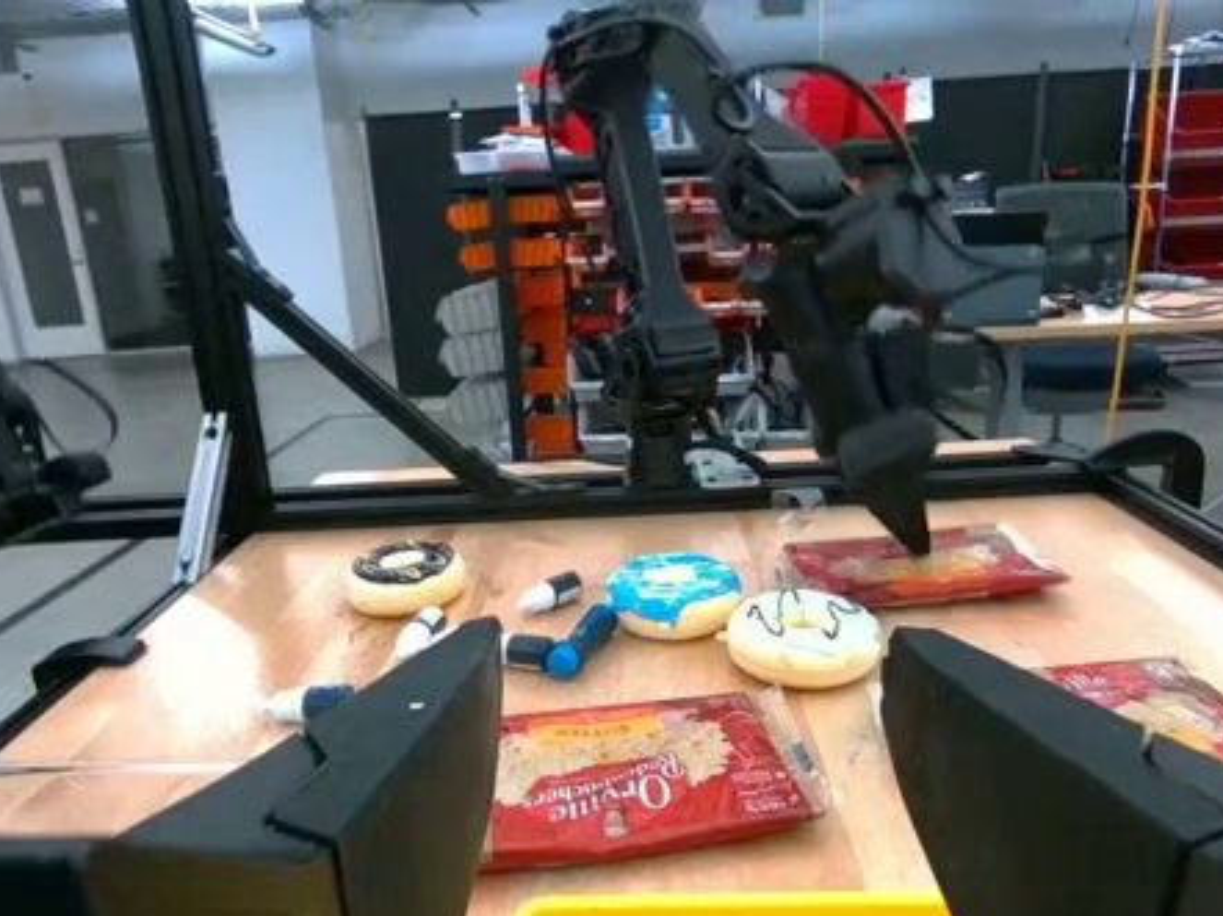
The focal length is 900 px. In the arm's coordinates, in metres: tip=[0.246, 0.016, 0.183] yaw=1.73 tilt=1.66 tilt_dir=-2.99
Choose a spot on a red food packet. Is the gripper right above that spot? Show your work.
Red food packet: pixel (1146, 687)
Going straight down, the gripper lands: below the picture
Gap right in the picture ≈ 0.238 m
Gap up in the picture ≈ 0.283 m
Picture right, in the arm's axes = (cos(yaw), sin(yaw)) = (cos(1.73), sin(1.73)) = (-0.159, 0.987)
Picture up, in the arm's axes = (-sin(yaw), cos(yaw)) = (-0.987, -0.159)
Move = gap right × picture right + gap up × picture up = 0.238 × (-0.159, 0.987) + 0.283 × (-0.987, -0.159) = (-0.317, 0.190) m
Goal = tip + move = (0.246, 0.016) + (-0.317, 0.190) = (-0.071, 0.206) m
Length of the move = √((-0.317)² + 0.190²) = 0.370 m
Lined up (within 0.02 m)? 0.370 ≥ 0.02, so no
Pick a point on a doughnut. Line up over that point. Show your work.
Doughnut: pixel (673, 590)
Going straight down, the gripper lands: below the picture
Gap right in the picture ≈ 0.023 m
Gap up in the picture ≈ 0.406 m
Picture right, in the arm's axes = (cos(yaw), sin(yaw)) = (cos(1.73), sin(1.73)) = (-0.159, 0.987)
Picture up, in the arm's axes = (-sin(yaw), cos(yaw)) = (-0.987, -0.159)
Move = gap right × picture right + gap up × picture up = 0.023 × (-0.159, 0.987) + 0.406 × (-0.987, -0.159) = (-0.404, -0.042) m
Goal = tip + move = (0.246, 0.016) + (-0.404, -0.042) = (-0.158, -0.026) m
Length of the move = √((-0.404)² + (-0.042)²) = 0.406 m
Already lined up (within 0.02 m)? 0.406 ≥ 0.02, so no
